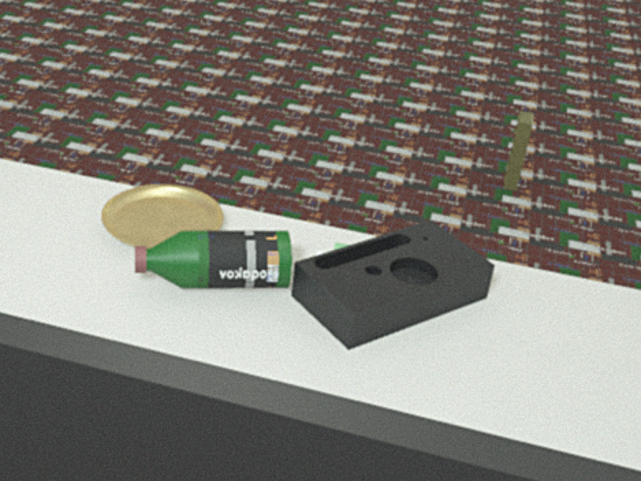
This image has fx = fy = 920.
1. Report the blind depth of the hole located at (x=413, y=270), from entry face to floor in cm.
1.5cm
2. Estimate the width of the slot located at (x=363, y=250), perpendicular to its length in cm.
2.3cm
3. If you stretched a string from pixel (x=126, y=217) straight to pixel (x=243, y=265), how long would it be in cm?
21.2cm
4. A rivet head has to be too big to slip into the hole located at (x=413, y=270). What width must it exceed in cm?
5.3cm
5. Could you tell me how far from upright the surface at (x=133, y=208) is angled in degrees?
88 deg
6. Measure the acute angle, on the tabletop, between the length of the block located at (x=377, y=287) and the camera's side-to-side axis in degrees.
36 deg
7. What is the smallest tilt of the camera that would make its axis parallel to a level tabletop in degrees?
32 deg
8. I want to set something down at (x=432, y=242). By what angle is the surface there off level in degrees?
1 deg
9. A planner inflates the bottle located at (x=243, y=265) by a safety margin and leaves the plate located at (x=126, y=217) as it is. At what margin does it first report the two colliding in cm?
2.2cm
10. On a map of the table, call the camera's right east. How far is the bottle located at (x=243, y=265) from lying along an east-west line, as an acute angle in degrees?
9 deg
